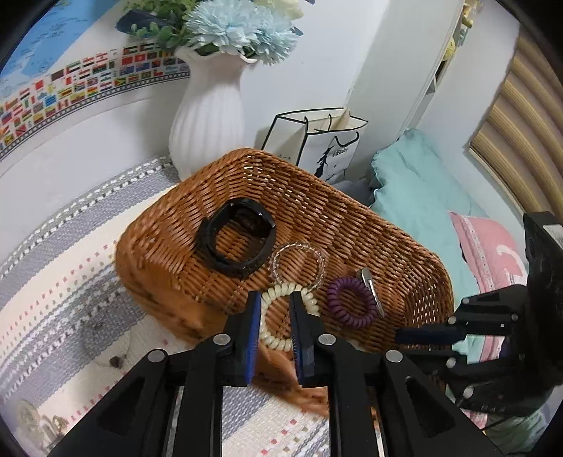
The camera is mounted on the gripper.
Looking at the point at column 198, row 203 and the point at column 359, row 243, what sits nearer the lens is the point at column 198, row 203.
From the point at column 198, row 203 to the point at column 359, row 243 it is 6.7 inches.
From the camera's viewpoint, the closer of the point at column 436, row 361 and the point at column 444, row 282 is the point at column 436, row 361.
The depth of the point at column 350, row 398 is 2.0 inches.
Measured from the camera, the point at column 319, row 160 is 18.7 inches away.
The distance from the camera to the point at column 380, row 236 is 8.5 inches.
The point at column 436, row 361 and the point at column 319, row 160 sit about 18.2 inches from each other.
